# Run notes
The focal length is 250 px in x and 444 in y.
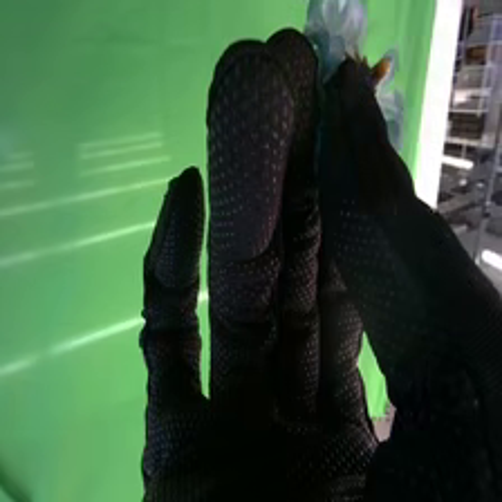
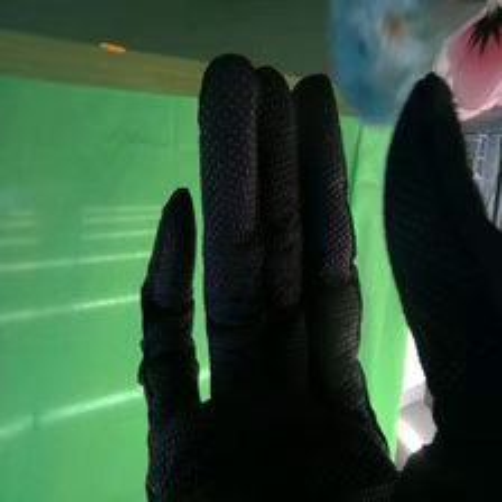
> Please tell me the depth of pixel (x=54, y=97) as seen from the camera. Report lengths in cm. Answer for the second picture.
37.1
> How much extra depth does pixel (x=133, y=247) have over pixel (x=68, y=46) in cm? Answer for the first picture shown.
8.6
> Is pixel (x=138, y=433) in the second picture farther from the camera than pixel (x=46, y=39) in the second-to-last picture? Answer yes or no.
yes
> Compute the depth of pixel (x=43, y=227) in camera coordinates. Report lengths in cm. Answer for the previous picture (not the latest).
38.3
